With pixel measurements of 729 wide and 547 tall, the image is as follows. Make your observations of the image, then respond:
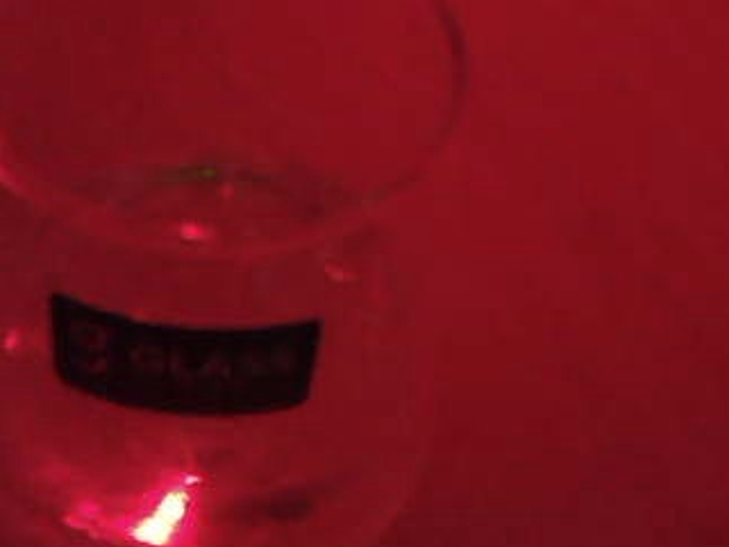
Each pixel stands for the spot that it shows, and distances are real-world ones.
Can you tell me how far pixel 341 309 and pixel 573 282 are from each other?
0.286 ft

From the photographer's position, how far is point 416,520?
32.2 cm

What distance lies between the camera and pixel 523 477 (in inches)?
13.11

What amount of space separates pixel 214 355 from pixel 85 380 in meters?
0.017

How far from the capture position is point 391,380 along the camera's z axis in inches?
13.69

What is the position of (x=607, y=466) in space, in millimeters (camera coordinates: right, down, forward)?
(80, 63, 338)

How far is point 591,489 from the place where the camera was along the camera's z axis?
332mm

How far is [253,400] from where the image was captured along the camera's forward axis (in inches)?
4.78

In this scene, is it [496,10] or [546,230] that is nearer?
[546,230]

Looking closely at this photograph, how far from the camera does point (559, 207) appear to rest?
0.399 metres

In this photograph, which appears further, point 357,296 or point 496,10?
point 496,10

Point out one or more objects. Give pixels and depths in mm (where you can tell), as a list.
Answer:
- stemmed glass (212,271)
- dark label (187,357): 114 mm

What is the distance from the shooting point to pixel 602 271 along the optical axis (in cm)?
38.2

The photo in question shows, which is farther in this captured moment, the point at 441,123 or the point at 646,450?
the point at 441,123

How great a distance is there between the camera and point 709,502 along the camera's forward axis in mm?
333

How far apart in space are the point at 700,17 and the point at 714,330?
0.180m

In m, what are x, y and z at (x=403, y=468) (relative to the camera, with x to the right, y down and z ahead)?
(0.012, 0.062, 0.331)
